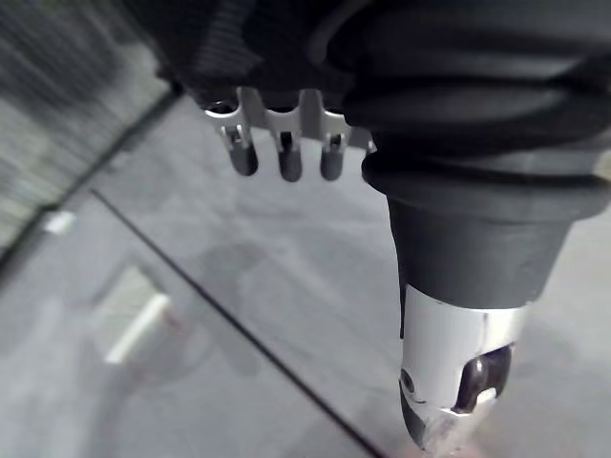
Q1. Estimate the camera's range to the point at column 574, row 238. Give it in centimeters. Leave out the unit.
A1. 17.4

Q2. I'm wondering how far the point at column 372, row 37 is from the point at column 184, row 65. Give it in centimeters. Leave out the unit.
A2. 5.3

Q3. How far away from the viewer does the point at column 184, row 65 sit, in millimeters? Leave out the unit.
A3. 74

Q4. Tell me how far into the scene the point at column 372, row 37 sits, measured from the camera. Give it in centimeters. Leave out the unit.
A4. 4.4

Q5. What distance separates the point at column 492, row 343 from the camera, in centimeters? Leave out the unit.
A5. 6.2

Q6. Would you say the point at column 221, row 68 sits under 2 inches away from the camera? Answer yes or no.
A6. No

